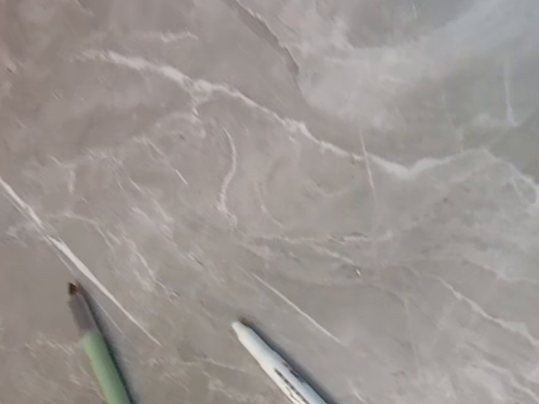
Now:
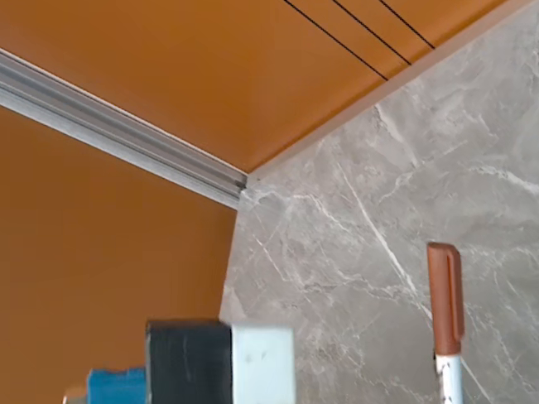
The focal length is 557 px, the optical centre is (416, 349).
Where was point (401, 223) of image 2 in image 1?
[10, 146]
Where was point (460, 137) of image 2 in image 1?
[54, 23]
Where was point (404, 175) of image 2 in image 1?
[3, 86]
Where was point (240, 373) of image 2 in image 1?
moved
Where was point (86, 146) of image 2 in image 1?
out of view
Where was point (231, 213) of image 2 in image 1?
out of view
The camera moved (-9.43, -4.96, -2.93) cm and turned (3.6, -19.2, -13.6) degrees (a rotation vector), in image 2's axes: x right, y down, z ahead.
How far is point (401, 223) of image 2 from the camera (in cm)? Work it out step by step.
Same point in image 1: (10, 146)
Lens distortion: small, but non-square pixels can throw off triangulation
Estimated depth ≈ 51.2 cm
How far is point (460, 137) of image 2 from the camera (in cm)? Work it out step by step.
Same point in image 1: (54, 23)
Lens distortion: small, but non-square pixels can throw off triangulation
Estimated depth ≈ 47.9 cm
